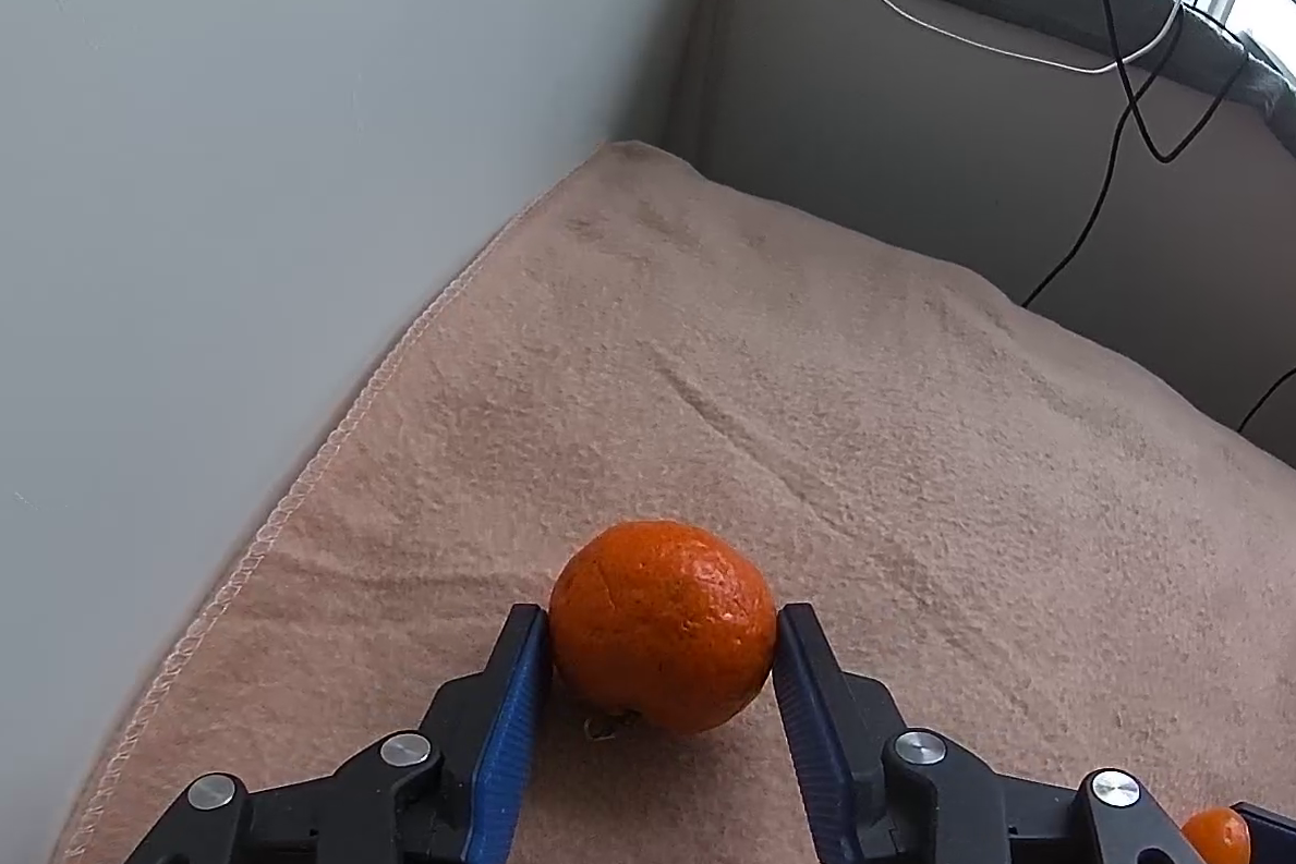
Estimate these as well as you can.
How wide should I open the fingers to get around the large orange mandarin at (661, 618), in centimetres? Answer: 3.8 centimetres
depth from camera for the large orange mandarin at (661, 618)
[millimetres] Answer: 101 millimetres
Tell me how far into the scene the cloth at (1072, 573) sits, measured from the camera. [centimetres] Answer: 17.1 centimetres
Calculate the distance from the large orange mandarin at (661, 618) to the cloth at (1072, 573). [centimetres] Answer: 14.1 centimetres
